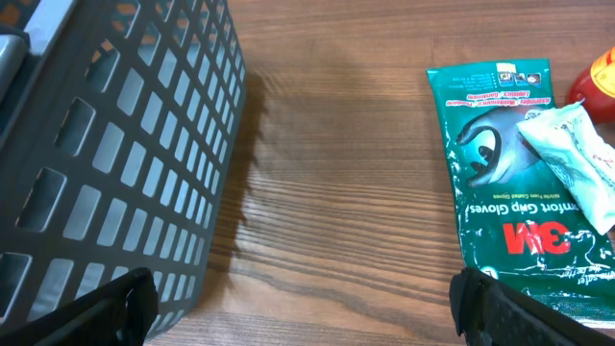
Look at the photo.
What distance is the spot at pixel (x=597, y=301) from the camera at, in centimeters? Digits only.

27.9

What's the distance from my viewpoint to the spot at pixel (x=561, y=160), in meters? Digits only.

0.310

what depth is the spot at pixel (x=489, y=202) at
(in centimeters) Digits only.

32.0

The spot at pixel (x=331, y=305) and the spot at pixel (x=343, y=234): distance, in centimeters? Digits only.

7.5

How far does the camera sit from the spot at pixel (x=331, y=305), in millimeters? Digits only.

323

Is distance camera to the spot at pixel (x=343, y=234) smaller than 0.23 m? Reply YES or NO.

NO

